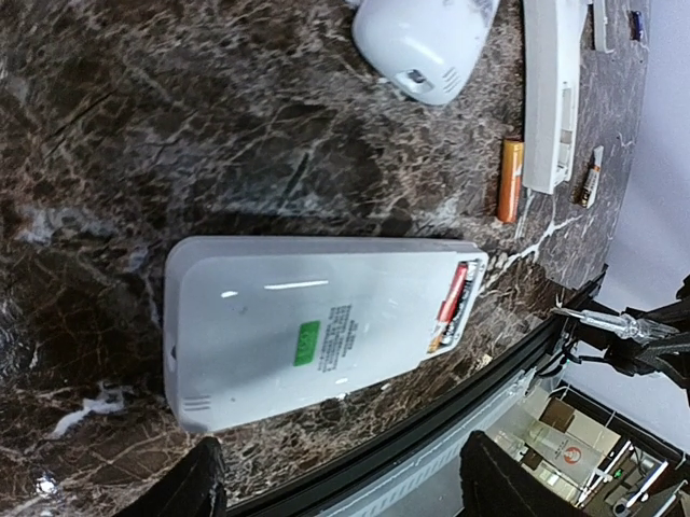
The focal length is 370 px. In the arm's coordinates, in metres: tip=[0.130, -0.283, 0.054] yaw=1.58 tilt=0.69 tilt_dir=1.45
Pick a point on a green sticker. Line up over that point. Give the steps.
Green sticker: pixel (307, 339)
Where the gripper would land: (293, 404)
Error right in the image ≈ 0.007 m
Error up in the image ≈ 0.023 m
Image right, in the arm's axes = (cos(yaw), sin(yaw)) = (cos(1.58), sin(1.58)) = (-0.009, 1.000)
Image up, in the arm's axes = (-sin(yaw), cos(yaw)) = (-1.000, -0.009)
Move = error right × image right + error up × image up = 0.007 × (-0.009, 1.000) + 0.023 × (-1.000, -0.009) = (-0.023, 0.007) m
New position = tip + move = (0.130, -0.283) + (-0.023, 0.007) = (0.107, -0.276) m
Length of the move = √((-0.023)² + 0.007²) = 0.024 m
Already lined up (within 0.02 m)? 0.024 ≥ 0.02, so no
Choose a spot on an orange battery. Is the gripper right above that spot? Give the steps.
Orange battery: pixel (513, 148)
Where the gripper would land: (293, 404)
Error right in the image ≈ 0.135 m
Error up in the image ≈ 0.062 m
Image right, in the arm's axes = (cos(yaw), sin(yaw)) = (cos(1.58), sin(1.58)) = (-0.009, 1.000)
Image up, in the arm's axes = (-sin(yaw), cos(yaw)) = (-1.000, -0.009)
Move = error right × image right + error up × image up = 0.135 × (-0.009, 1.000) + 0.062 × (-1.000, -0.009) = (-0.063, 0.134) m
New position = tip + move = (0.130, -0.283) + (-0.063, 0.134) = (0.067, -0.149) m
Length of the move = √((-0.063)² + 0.134²) = 0.148 m
Lined up (within 0.02 m)? 0.148 ≥ 0.02, so no
